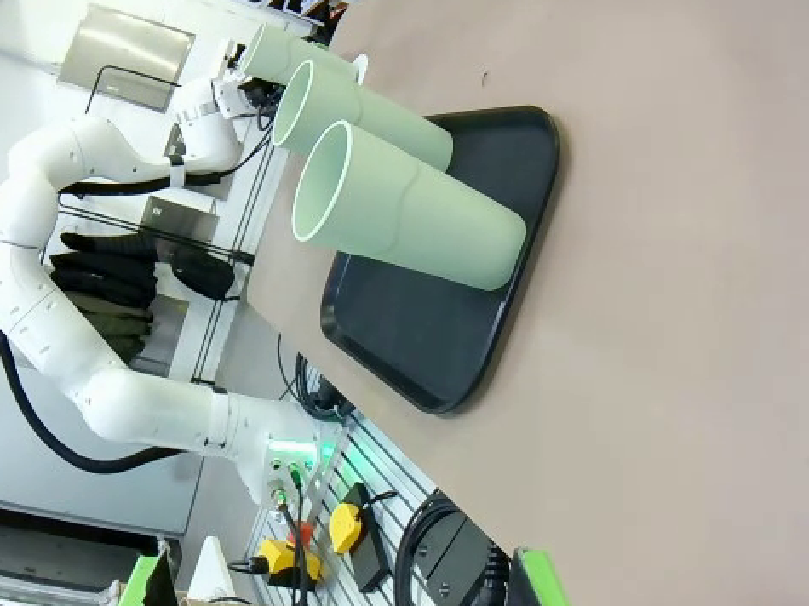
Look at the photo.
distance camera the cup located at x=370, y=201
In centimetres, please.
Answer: That's 37.4 cm.
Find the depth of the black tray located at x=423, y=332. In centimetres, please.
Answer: The camera is 54.7 cm from the black tray located at x=423, y=332.
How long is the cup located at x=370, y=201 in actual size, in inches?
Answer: It's about 6.6 in long.
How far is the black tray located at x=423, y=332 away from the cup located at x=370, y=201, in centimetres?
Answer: Roughly 19.4 cm.
